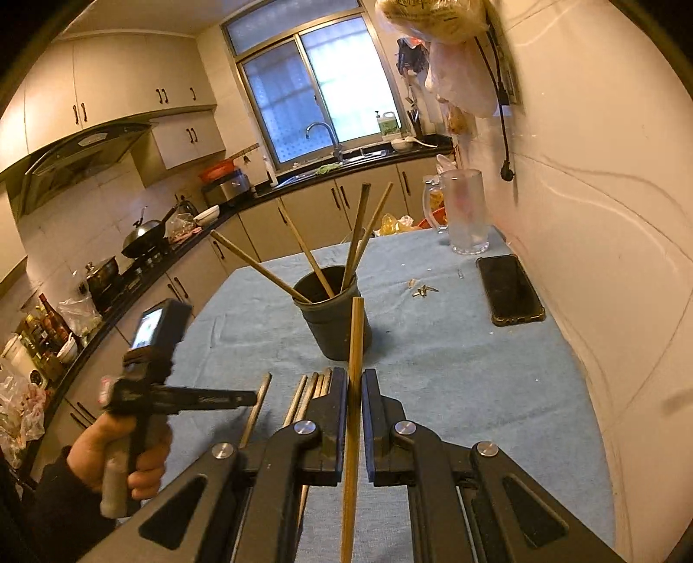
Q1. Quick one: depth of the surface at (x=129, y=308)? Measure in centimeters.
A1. 83.1 centimeters

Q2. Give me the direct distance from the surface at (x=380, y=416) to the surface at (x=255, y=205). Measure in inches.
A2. 68.4 inches

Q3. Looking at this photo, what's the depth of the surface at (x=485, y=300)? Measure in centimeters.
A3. 34.9 centimeters

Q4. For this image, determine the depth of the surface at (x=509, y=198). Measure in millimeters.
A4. 617 millimeters

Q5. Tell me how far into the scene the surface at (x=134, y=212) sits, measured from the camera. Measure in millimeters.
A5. 1251 millimeters

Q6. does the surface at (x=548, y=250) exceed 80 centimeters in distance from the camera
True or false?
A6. False

